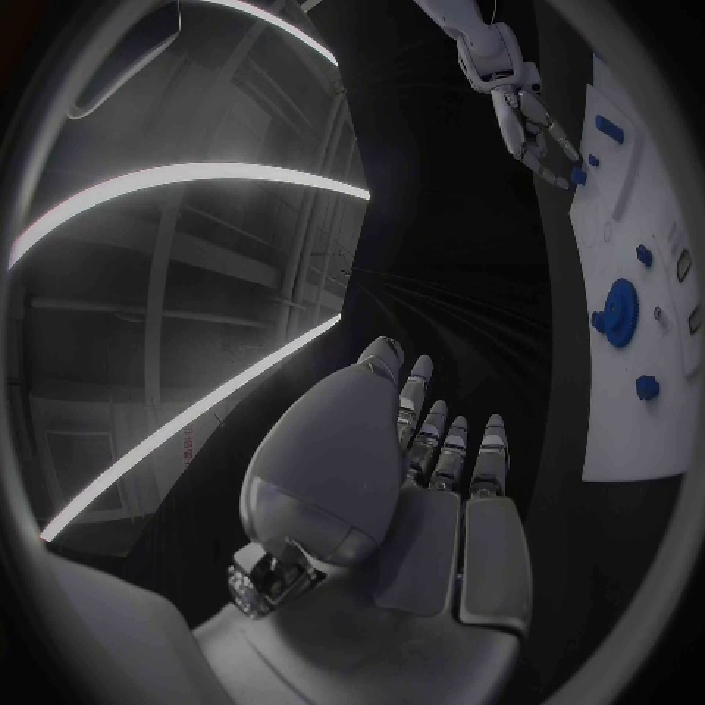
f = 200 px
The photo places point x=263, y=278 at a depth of 231.9cm.
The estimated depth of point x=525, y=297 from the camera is 83.7cm.
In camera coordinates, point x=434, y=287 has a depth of 114.9cm.
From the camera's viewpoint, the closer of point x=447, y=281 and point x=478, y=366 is point x=478, y=366.
